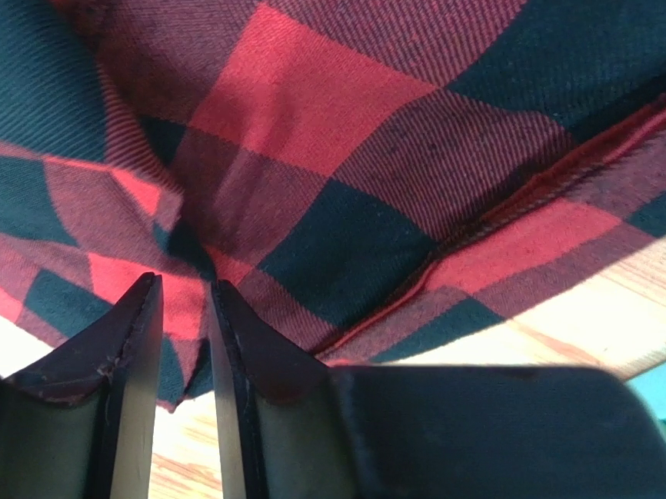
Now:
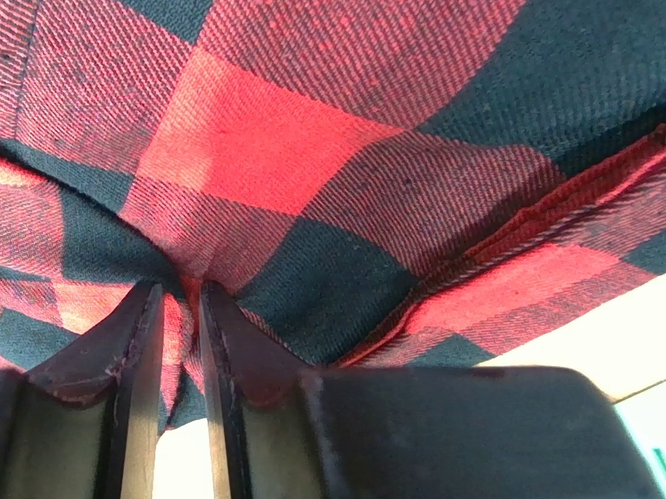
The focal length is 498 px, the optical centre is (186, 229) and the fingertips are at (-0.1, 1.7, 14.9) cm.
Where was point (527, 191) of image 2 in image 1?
[541, 157]
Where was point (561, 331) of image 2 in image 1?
[567, 295]
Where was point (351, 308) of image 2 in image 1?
[373, 274]
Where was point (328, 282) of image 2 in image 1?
[352, 248]
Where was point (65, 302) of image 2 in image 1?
[97, 268]
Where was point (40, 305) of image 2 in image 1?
[74, 268]
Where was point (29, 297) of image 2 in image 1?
[65, 259]
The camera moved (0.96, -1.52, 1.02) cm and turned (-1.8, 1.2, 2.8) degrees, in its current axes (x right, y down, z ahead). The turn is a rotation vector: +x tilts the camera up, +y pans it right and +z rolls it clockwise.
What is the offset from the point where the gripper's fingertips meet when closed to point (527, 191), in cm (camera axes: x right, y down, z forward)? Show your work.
Match in image 1: (541, 157)
Lens distortion: small
Without the rotation = (541, 157) rotated by (1.8, -1.2, -2.8) degrees = (523, 125)
Parallax in y = 125 - 191 = -66 px
Pixels from centre = 125 - 229 = -104 px
Depth = (focal length * move down - pixels from centre * move ahead) / parallax = (498 * (-1.52) - (-104) * 1.02) / (-66) = (-756.96 - (-106.08)) / (-66) = -650.88 / (-66) = 9.9 cm
Right of the camera = (x - centre x) * depth / focal length = (527 - 186) * 9.9 / 498 = 6.8 cm
Down from the camera = (y - centre y) * depth / focal length = (191 - 229) * 9.9 / 498 = -0.8 cm
Offset = (right, down, depth) - fingertips = (6.8, -0.8, 9.9) - (-0.1, 1.7, 14.9) = (6.9, -2.5, -5.0) cm
Would the fingertips close on that exact spot? no
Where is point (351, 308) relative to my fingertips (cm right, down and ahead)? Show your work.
Match in image 1: (373, 274)
Lens distortion: small
Without the rotation = (373, 274) rotated by (1.8, -1.2, -2.8) degrees = (362, 249)
Parallax in y = 249 - 308 = -59 px
Pixels from centre = 249 - 229 = 20 px
Depth = (focal length * move down - pixels from centre * move ahead) / parallax = (498 * (-1.52) - 20 * 1.02) / (-59) = (-756.96 - 20.4) / (-59) = -777.36 / (-59) = 13.2 cm
Right of the camera = (x - centre x) * depth / focal length = (351 - 186) * 13.2 / 498 = 4.4 cm
Down from the camera = (y - centre y) * depth / focal length = (308 - 229) * 13.2 / 498 = 2.1 cm
Offset = (right, down, depth) - fingertips = (4.4, 2.1, 13.2) - (-0.1, 1.7, 14.9) = (4.5, 0.4, -1.7) cm
Would the fingertips close on that exact spot? maybe
